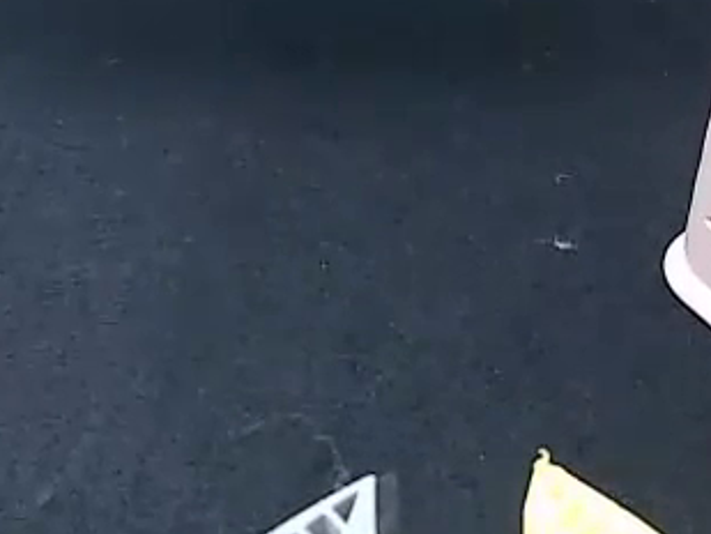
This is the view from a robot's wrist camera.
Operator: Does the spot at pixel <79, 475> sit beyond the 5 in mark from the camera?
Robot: yes
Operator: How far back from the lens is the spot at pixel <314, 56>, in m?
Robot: Its depth is about 0.36 m.
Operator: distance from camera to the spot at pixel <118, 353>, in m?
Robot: It's 0.27 m away.
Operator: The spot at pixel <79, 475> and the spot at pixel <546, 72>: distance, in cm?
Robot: Around 20 cm.
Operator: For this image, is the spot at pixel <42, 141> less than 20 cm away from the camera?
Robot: no
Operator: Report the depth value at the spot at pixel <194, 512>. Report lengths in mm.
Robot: It's roughly 238 mm from the lens.
